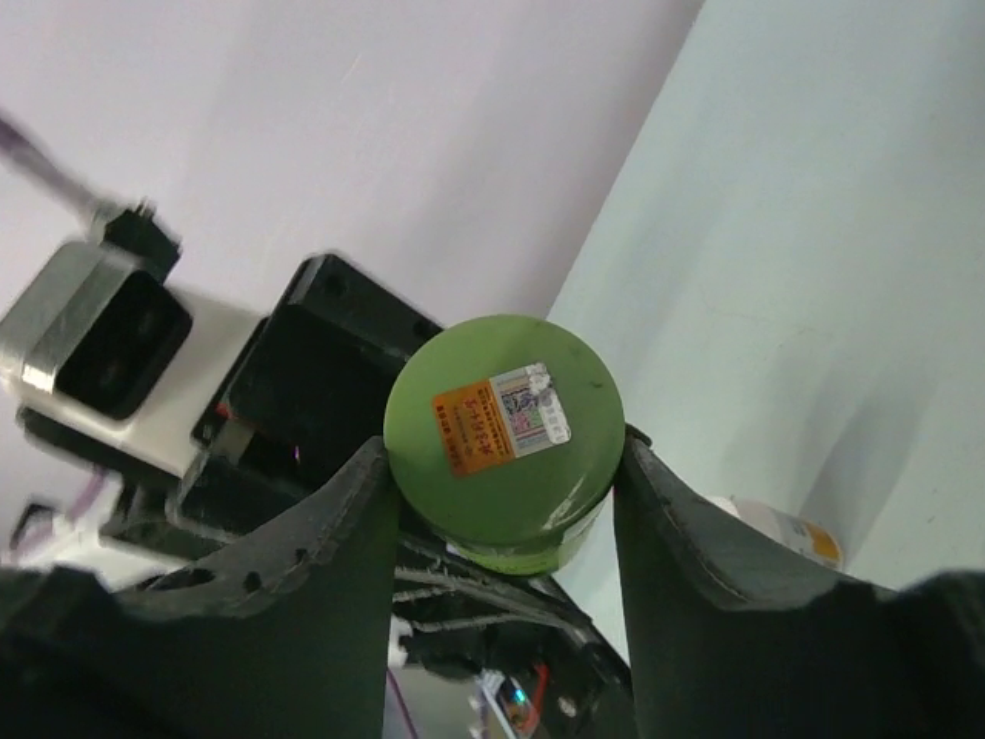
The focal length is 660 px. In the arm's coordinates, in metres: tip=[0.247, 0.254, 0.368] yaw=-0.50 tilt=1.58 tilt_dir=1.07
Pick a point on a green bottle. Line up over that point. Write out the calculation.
Green bottle: pixel (502, 424)
Going straight down, the gripper lands at: (512, 448)
Offset right in the image ~ 0.014 m
Offset up in the image ~ -0.007 m, ignoring height (the point only appears above the landing spot because of the viewpoint)
Image right, in the arm's axes = (cos(yaw), sin(yaw)) = (cos(-0.50), sin(-0.50)) = (0.878, -0.479)
Image up, in the arm's axes = (-sin(yaw), cos(yaw)) = (0.479, 0.878)
Move = offset right * image right + offset up * image up = 0.014 * (0.878, -0.479) + (-0.007) * (0.479, 0.878) = (0.009, -0.013) m
Goal = tip + move = (0.247, 0.254) + (0.009, -0.013) = (0.256, 0.241) m
Distance to move = sqrt(0.009**2 + (-0.013)**2) = 0.016 m
Lined up already (within 0.02 m)? 0.016 < 0.02, so yes
